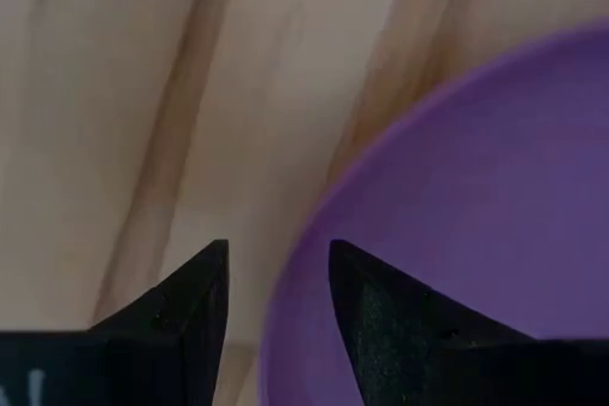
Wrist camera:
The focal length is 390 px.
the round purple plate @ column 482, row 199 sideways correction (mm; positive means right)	62
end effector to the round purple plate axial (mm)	17
